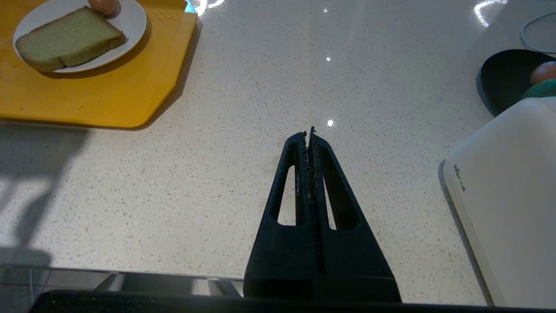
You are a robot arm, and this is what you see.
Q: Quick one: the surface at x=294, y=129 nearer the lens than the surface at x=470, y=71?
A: yes
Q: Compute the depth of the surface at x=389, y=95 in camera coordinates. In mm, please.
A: about 434mm
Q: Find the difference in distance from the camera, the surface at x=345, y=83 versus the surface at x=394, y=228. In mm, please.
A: about 99mm
